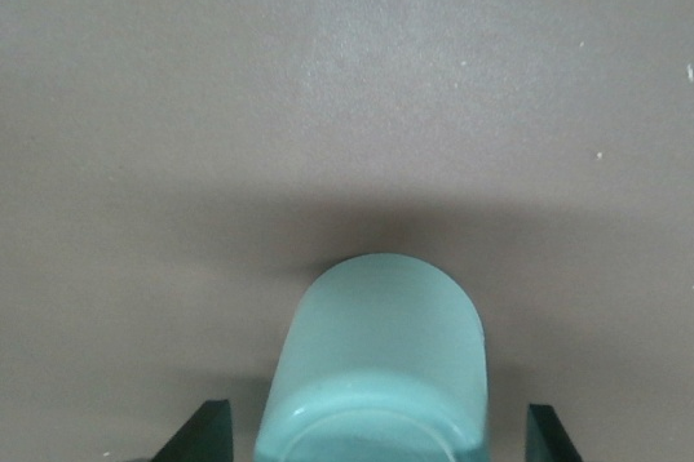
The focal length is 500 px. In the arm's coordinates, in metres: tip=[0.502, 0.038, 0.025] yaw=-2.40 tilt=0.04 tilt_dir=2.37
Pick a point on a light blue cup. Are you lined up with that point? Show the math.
Light blue cup: pixel (371, 454)
Where the gripper would land: (383, 416)
Offset right in the picture ≈ 0.001 m
Offset up in the picture ≈ 0.018 m, ignoring height (the point only appears below the landing spot because of the viewpoint)
Picture right, in the arm's axes = (cos(yaw), sin(yaw)) = (cos(-2.40), sin(-2.40)) = (-0.737, -0.675)
Picture up, in the arm's axes = (-sin(yaw), cos(yaw)) = (0.675, -0.737)
Move = offset right × picture right + offset up × picture up = 0.001 × (-0.737, -0.675) + 0.018 × (0.675, -0.737) = (0.011, -0.014) m
Target = tip + move = (0.502, 0.038) + (0.011, -0.014) = (0.513, 0.024) m
Length of the move = √(0.011² + (-0.014)²) = 0.018 m
Lined up (within 0.02 m)? 0.018 < 0.02, so yes
